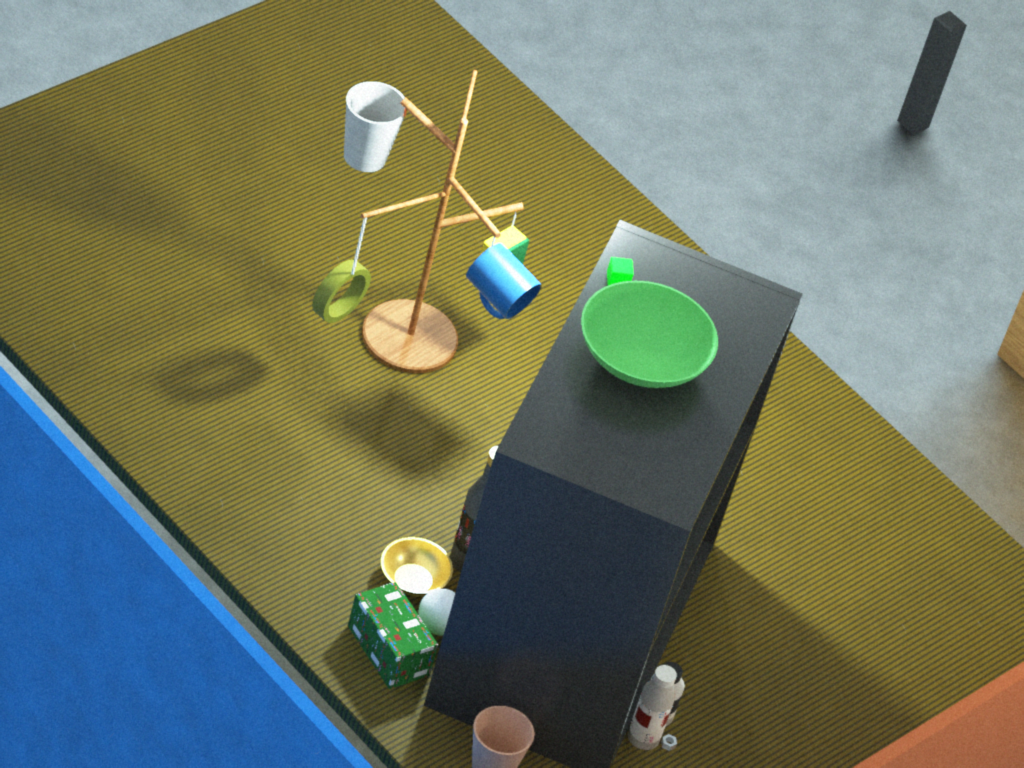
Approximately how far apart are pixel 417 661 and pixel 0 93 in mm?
2095

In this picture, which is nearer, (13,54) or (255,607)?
(255,607)

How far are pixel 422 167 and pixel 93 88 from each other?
1.769 feet

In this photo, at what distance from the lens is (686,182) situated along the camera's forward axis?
7.21 m

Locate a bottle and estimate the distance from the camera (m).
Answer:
[653,709], 5.289 m

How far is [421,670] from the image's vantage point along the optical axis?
534.6 centimetres

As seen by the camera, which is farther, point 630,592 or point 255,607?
point 255,607

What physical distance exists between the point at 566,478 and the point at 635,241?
18.66 inches

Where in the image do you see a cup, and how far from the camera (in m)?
[500, 738], 5.283 m

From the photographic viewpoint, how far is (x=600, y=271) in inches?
205.54

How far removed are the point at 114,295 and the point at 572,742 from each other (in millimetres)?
1054

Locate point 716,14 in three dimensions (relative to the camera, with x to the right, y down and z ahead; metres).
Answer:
(0.407, -0.736, 7.573)

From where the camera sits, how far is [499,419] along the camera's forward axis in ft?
18.83

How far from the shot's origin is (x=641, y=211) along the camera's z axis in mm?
6116

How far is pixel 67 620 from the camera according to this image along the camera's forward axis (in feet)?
17.52

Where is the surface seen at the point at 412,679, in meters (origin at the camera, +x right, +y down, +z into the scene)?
(-0.140, 0.416, 5.351)

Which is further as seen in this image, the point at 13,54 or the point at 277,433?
the point at 13,54

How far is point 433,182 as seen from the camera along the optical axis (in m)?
6.07

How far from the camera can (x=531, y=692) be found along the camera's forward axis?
5232 mm
